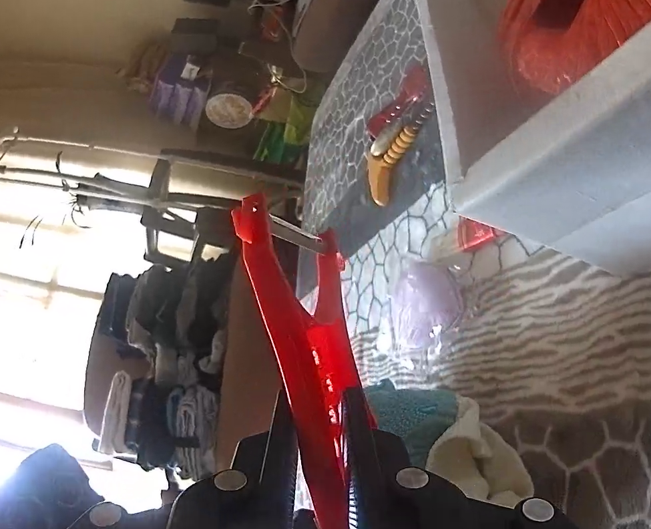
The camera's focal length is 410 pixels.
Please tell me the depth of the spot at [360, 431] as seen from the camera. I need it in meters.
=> 0.09 meters
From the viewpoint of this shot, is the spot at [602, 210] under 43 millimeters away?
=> no
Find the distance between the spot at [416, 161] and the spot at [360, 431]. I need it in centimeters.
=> 30 centimeters
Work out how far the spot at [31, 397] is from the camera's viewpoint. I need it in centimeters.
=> 135 centimeters
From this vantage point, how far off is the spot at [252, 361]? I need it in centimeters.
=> 102 centimeters
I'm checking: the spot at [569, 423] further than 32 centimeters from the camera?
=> no
